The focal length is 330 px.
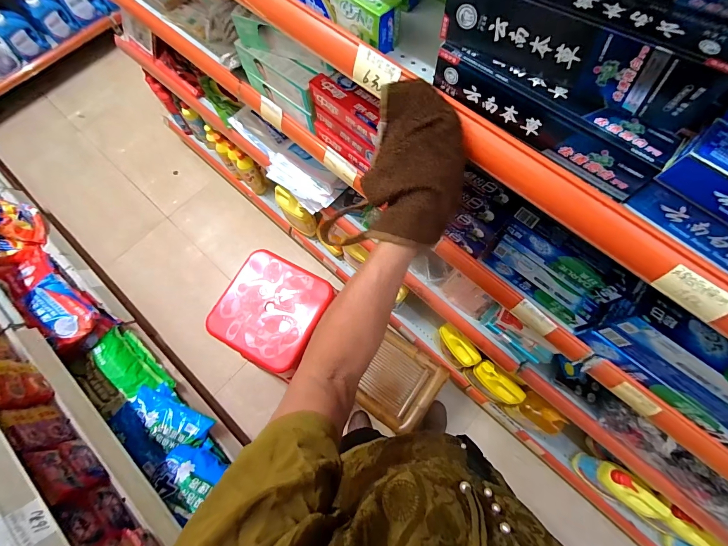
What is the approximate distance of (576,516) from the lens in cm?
112.2

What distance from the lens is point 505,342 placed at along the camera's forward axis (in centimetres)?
78.8

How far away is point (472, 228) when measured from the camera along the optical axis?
54.5 centimetres

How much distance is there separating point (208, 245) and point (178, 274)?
0.627ft

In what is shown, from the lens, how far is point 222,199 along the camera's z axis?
160.1 cm

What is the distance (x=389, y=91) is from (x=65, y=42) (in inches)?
97.85

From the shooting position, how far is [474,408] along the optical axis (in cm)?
124.8

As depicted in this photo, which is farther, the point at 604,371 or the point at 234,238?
the point at 234,238

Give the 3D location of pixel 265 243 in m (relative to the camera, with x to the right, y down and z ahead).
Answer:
(-0.469, -0.143, 1.549)

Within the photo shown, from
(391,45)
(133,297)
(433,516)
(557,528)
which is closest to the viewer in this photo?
(433,516)

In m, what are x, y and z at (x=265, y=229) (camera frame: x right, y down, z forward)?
(-0.465, -0.209, 1.541)

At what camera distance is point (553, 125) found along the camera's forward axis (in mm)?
306

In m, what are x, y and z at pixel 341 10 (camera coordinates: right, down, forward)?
(-0.027, -0.314, 0.390)

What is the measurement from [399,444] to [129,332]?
1.118 metres

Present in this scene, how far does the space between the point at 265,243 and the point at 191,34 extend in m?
0.855

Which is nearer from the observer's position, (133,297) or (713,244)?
(713,244)

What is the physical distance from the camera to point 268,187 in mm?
1385

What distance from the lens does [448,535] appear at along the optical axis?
0.228 m

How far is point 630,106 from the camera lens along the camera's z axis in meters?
0.282

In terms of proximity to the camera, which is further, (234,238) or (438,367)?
(234,238)

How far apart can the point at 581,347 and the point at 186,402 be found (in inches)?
44.33

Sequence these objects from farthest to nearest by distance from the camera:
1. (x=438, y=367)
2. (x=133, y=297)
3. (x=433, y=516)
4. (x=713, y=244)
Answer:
(x=133, y=297) → (x=438, y=367) → (x=713, y=244) → (x=433, y=516)

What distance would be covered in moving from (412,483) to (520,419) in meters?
0.993
